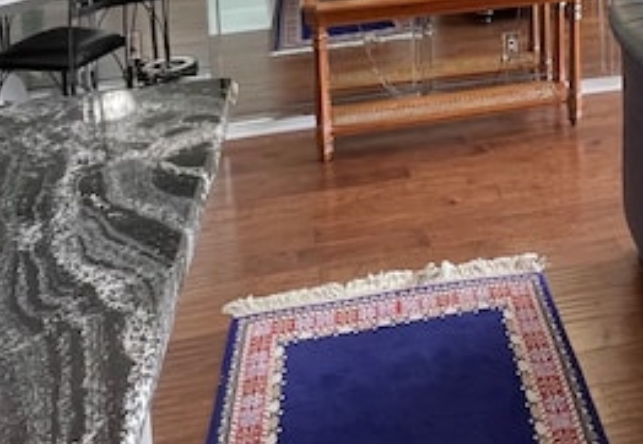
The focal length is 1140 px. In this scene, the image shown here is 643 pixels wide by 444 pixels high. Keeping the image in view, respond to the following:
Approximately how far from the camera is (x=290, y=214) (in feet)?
13.6

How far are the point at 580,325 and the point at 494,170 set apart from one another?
1416 mm

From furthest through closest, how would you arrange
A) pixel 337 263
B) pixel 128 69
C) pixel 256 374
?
pixel 128 69, pixel 337 263, pixel 256 374

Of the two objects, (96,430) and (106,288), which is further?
(106,288)

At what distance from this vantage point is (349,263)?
12.0ft

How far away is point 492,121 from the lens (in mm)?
5084

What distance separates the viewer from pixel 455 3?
4707 mm

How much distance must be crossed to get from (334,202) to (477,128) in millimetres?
1036

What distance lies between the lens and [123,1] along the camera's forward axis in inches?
215

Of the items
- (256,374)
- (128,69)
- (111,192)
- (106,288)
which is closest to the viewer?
(106,288)

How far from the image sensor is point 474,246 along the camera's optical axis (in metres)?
3.69

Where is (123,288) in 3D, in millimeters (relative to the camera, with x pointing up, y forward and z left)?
(-68, 1272, 206)

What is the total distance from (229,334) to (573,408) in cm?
103

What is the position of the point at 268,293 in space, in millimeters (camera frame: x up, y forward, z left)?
(-210, 3514, 151)

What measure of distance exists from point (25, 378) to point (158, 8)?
509 centimetres

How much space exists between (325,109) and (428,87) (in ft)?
2.71

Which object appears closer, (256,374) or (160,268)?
(160,268)

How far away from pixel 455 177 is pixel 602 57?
5.93ft

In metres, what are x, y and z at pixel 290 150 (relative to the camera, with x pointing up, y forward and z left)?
(0.30, 4.92, 0.13)

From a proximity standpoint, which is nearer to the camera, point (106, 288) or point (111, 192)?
point (106, 288)

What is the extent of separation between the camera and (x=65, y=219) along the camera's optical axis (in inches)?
58.6

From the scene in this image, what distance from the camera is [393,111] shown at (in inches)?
191

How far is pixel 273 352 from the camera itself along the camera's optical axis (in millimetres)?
3123
